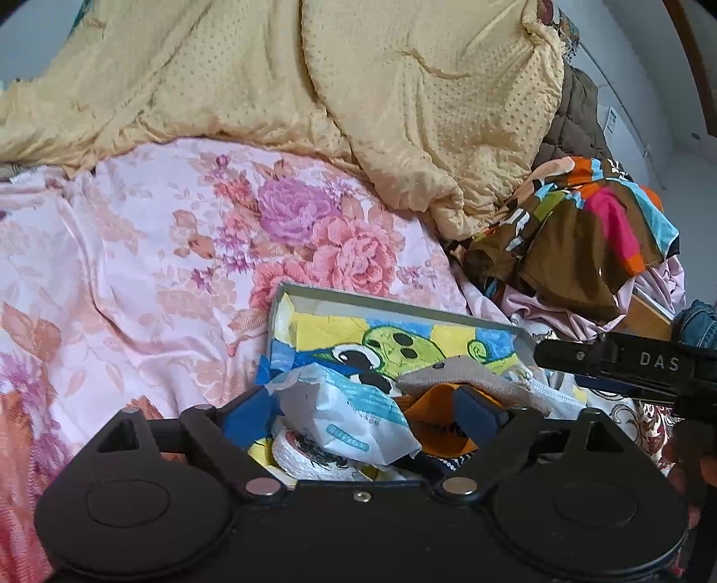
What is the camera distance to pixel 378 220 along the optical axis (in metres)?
0.54

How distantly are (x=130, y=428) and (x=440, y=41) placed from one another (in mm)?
1027

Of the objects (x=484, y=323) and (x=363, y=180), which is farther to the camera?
(x=363, y=180)

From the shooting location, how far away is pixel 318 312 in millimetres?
377

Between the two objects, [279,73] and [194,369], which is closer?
[194,369]

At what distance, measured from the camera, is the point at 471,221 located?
23.73 inches

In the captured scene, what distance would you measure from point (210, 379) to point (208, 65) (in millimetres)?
550

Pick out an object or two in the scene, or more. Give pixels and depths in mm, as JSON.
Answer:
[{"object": "beige knitted cloth", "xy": [475, 375], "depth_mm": 203}, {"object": "white wipes packet", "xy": [345, 413], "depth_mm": 170}, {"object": "shallow grey box", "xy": [403, 310], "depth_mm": 412}, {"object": "pink floral bedspread", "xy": [157, 251], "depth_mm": 307}]

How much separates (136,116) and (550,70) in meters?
0.85

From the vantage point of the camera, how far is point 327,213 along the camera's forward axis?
48.7 cm

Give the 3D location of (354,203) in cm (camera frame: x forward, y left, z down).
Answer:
(52.6, 1.4, -17.2)

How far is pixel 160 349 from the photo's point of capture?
0.22m

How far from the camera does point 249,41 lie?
47.5 centimetres

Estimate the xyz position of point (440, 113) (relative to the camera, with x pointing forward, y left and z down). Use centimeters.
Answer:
(70.8, -19.0, -48.2)

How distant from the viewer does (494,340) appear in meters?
0.44

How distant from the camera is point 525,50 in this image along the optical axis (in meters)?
0.57

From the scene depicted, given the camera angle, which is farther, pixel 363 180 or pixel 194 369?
pixel 363 180

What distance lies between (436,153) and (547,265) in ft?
1.22
